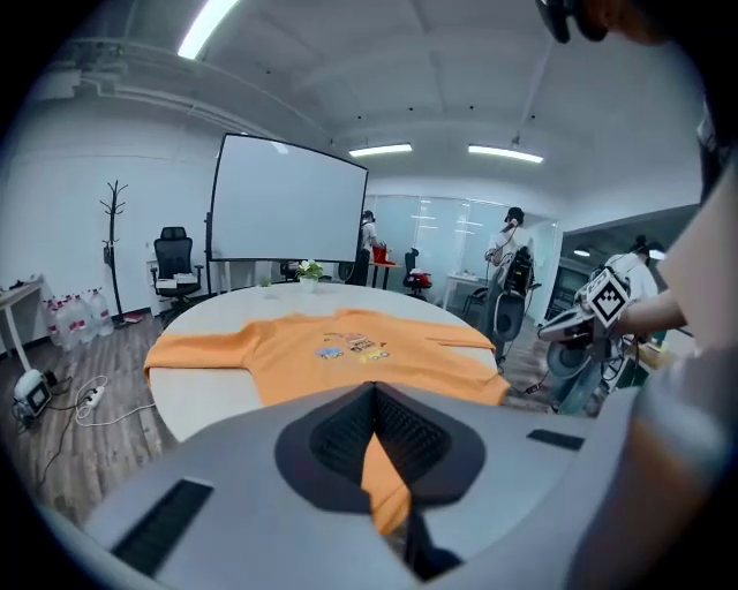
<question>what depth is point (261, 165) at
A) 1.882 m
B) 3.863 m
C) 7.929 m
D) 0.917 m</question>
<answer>D</answer>
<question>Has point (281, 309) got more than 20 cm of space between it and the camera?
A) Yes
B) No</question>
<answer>A</answer>
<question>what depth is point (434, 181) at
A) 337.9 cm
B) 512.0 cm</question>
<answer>A</answer>
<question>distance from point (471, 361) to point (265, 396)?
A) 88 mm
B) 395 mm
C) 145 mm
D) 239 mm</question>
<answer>B</answer>
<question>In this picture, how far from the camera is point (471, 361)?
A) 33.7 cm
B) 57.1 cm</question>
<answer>A</answer>
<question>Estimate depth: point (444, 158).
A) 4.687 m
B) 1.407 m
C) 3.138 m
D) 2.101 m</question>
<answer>C</answer>
